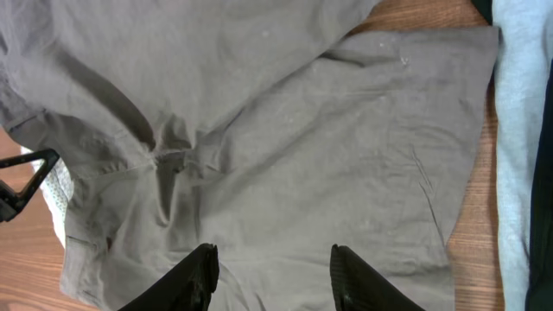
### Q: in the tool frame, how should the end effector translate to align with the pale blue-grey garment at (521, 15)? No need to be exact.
152 millimetres right and 78 millimetres up.

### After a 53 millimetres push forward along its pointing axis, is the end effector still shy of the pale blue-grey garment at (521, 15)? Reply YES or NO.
YES.

